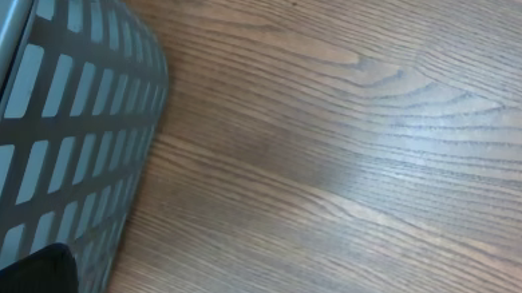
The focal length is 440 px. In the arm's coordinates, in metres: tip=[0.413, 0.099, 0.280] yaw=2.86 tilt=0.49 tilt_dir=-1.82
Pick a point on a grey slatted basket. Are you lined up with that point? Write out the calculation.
Grey slatted basket: pixel (46, 181)
Where the gripper would land: (303, 167)
Offset right in the picture ≈ -0.116 m
Offset up in the picture ≈ 0.007 m, after correcting for the viewing angle (in raw pixels, the point is below the landing spot)
Picture right, in the arm's axes = (cos(yaw), sin(yaw)) = (cos(2.86), sin(2.86)) = (-0.961, 0.278)
Picture up, in the arm's axes = (-sin(yaw), cos(yaw)) = (-0.278, -0.961)
Move = offset right · picture right + offset up · picture up = -0.116 · (-0.961, 0.278) + 0.007 · (-0.278, -0.961) = (0.110, -0.039) m
New position = tip + move = (0.413, 0.099) + (0.110, -0.039) = (0.523, 0.060) m
Length of the move = √(0.110² + (-0.039)²) = 0.117 m
Lined up (within 0.02 m)? 0.117 ≥ 0.02, so no
